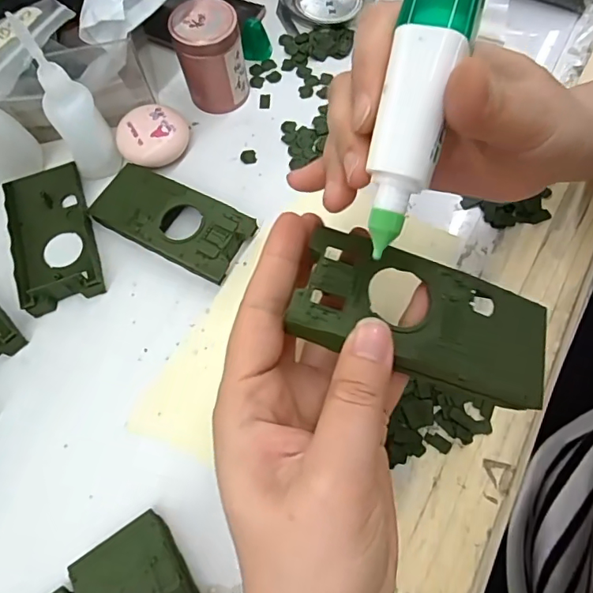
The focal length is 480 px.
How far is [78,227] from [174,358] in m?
0.116

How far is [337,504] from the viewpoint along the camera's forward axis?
0.146 meters

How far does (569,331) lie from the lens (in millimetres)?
286

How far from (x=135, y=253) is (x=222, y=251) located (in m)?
0.064

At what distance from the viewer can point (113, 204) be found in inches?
12.43

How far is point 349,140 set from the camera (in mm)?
169

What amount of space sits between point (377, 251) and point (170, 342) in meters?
0.172

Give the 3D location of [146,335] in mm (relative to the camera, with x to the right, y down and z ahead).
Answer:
(-91, 23, 299)

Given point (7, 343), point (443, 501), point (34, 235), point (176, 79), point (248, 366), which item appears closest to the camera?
point (248, 366)

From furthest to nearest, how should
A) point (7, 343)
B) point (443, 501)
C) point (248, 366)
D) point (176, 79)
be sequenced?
point (176, 79)
point (7, 343)
point (443, 501)
point (248, 366)

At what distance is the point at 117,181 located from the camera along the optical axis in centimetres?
32.6

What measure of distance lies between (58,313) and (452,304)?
0.239 meters

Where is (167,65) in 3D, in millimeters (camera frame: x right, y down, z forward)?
(-104, -185, 375)

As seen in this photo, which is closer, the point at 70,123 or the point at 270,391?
the point at 270,391

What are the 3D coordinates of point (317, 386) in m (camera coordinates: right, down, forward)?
(0.009, 0.036, 0.199)

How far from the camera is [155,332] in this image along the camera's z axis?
0.299 m

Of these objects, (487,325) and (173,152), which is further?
(173,152)

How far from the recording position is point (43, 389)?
0.292 metres

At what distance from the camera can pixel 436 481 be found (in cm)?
26.3

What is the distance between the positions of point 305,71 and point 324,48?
0.99 inches

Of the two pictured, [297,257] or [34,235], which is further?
[34,235]

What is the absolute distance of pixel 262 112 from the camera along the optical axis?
354mm

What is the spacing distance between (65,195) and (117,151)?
47mm
